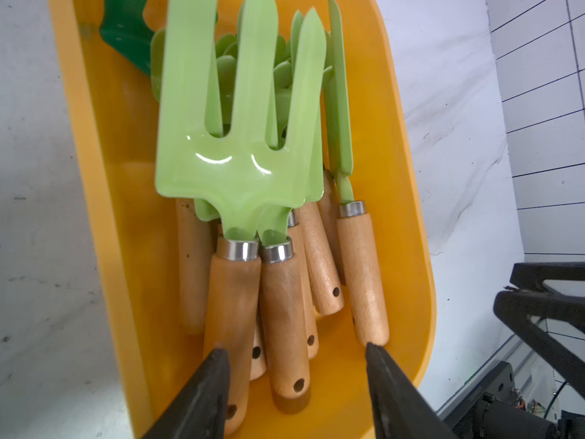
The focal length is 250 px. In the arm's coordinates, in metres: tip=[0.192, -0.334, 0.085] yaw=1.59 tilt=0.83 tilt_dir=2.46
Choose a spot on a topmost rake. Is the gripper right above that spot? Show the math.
Topmost rake: at (238, 143)
Spot straight below the gripper: (258, 337)
Error right in the image ~ -0.016 m
Error up in the image ~ 0.079 m
Image right, in the arm's axes = (cos(yaw), sin(yaw)) = (cos(1.59), sin(1.59)) = (-0.019, 1.000)
Image up, in the arm's axes = (-sin(yaw), cos(yaw)) = (-1.000, -0.019)
Move = error right * image right + error up * image up = -0.016 * (-0.019, 1.000) + 0.079 * (-1.000, -0.019) = (-0.079, -0.018) m
Target = tip + move = (0.192, -0.334) + (-0.079, -0.018) = (0.113, -0.352) m
Length of the move = sqrt((-0.079)**2 + (-0.018)**2) = 0.081 m
Lined up (within 0.02 m)? 0.081 >= 0.02, so no
